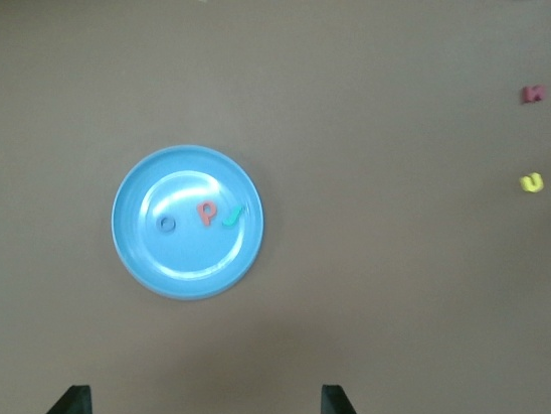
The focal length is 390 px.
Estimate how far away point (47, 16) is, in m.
0.513
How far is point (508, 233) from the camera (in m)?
0.564
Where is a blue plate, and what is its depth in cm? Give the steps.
Position in the image: (187, 209)
Edges: (187, 146), (187, 298)
Size in pixels = 298 - 146 = 152 px
Actual size: about 20.1 cm
Distance from the camera = focal length * actual size / size in pixels = 390 * 20.1 / 152 = 51.6 cm
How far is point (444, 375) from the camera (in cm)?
56.8
